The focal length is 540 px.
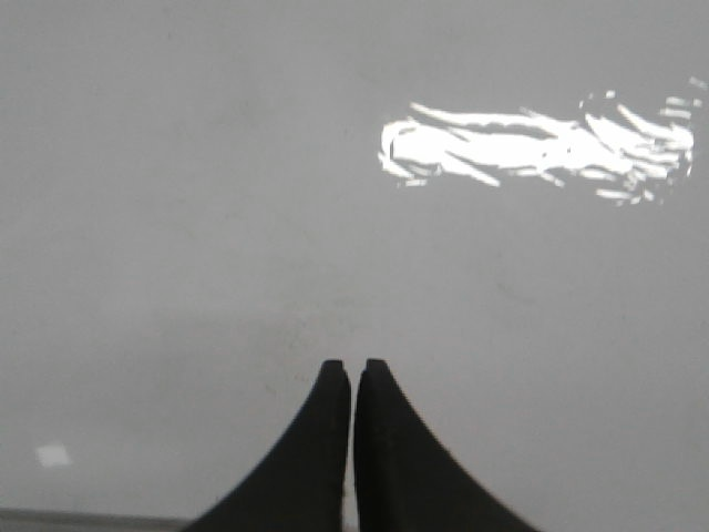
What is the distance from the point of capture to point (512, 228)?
0.753ft

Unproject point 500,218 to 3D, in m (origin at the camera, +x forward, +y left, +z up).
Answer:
(0.230, -0.061, 0.011)

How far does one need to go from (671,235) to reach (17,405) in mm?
283

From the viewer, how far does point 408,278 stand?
0.748 ft

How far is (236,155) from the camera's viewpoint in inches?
9.03

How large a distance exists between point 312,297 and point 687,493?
0.168 metres

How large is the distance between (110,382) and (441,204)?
0.158 meters

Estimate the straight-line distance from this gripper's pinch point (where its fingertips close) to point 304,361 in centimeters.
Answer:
11.5

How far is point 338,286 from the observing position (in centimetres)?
22.7

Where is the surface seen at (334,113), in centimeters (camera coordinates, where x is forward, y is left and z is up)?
(23.1, 0.9, 5.5)

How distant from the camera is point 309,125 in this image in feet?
0.756

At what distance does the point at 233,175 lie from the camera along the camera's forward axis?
0.750ft

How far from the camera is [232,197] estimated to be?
228 mm

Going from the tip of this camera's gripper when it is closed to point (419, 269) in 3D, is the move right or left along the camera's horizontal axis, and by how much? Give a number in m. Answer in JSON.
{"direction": "right", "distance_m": 0.027}

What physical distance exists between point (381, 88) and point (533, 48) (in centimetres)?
6.6

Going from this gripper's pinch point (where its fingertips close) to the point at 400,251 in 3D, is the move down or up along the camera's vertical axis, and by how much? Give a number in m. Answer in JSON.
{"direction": "up", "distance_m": 0.030}

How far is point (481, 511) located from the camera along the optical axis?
0.216 feet

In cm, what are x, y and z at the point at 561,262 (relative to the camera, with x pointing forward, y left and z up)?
(22.9, -8.6, -0.8)

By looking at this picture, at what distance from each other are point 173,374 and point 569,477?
0.169 m

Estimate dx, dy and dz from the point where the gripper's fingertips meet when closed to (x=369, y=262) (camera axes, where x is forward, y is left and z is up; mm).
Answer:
(111, -6, 25)

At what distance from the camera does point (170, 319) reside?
229 millimetres

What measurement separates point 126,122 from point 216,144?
3.9cm
